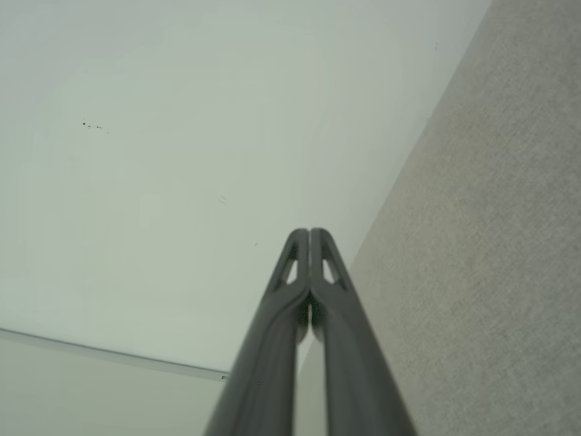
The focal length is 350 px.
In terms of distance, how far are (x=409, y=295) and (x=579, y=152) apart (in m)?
0.183

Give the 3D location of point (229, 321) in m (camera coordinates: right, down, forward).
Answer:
(-0.151, 0.258, 0.873)

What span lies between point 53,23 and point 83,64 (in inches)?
2.46

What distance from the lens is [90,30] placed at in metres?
0.501

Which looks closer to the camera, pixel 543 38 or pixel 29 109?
pixel 543 38

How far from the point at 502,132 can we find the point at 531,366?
153 millimetres

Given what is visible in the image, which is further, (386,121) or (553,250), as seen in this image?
(386,121)

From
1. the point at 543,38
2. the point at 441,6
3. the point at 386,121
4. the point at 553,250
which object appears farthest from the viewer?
the point at 386,121

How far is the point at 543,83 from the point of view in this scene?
8.04 inches

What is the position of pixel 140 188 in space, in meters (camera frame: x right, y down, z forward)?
(-0.275, -0.055, 0.649)

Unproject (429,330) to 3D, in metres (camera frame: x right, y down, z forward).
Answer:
(0.108, 0.087, 0.264)

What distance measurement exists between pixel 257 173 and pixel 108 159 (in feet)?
0.850

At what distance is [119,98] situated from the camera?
1.842ft

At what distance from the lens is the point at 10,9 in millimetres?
482

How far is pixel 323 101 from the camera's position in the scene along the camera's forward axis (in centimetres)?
57.0

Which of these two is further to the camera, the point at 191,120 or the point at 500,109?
the point at 191,120

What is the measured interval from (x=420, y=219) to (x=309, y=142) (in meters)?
0.325

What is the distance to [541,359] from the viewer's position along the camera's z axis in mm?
164

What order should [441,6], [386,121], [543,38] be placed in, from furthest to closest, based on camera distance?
[386,121], [441,6], [543,38]

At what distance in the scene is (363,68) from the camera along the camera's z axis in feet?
1.757

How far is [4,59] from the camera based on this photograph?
0.521 m

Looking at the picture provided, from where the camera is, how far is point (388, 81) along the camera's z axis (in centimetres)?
54.1

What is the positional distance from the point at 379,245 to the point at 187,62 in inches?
16.08
